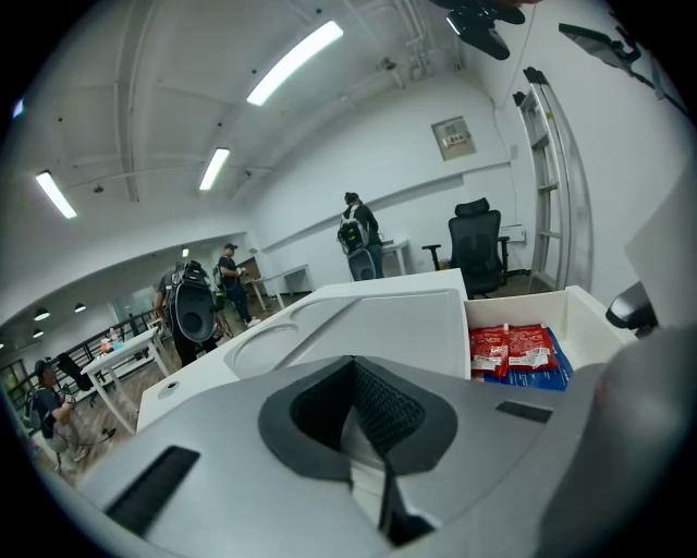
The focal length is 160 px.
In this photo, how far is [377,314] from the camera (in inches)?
7.47

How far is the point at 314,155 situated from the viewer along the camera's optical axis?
2.519 meters

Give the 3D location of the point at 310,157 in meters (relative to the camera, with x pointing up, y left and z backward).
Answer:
(2.148, 0.736, -2.564)

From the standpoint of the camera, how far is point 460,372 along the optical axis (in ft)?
0.249

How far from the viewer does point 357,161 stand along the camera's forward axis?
2.245 meters

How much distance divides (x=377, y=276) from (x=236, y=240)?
442.8 cm

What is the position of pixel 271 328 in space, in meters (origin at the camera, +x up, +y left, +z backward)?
(-0.076, 0.114, -0.216)

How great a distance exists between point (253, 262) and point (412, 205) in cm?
433.7

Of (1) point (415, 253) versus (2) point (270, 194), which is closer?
(1) point (415, 253)

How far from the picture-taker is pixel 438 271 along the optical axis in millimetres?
517

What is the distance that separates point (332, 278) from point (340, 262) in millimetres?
429

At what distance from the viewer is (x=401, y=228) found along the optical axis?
239.2 cm

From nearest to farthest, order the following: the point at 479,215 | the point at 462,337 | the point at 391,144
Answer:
the point at 462,337 < the point at 479,215 < the point at 391,144

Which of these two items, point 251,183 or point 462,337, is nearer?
point 462,337

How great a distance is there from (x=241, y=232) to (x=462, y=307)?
4900mm

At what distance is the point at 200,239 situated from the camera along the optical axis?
9.602 ft

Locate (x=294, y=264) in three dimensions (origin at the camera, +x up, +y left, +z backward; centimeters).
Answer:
(26.9, 134.8, -376.5)

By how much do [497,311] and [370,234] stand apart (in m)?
1.902

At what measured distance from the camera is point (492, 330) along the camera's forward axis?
0.510 feet

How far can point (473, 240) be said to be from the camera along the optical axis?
1326mm

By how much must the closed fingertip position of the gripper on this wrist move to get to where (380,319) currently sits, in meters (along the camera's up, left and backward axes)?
(0.005, -0.024, -0.065)

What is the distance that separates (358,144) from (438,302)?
283.7cm

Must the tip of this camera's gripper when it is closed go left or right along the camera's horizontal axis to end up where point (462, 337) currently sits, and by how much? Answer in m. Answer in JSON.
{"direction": "right", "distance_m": 0.070}

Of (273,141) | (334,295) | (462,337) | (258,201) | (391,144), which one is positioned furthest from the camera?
(258,201)

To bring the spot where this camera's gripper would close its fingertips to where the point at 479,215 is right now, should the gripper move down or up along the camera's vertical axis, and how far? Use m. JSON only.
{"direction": "up", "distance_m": 0.636}

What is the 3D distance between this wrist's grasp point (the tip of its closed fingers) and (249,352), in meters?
0.145

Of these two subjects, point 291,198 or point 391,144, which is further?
point 291,198
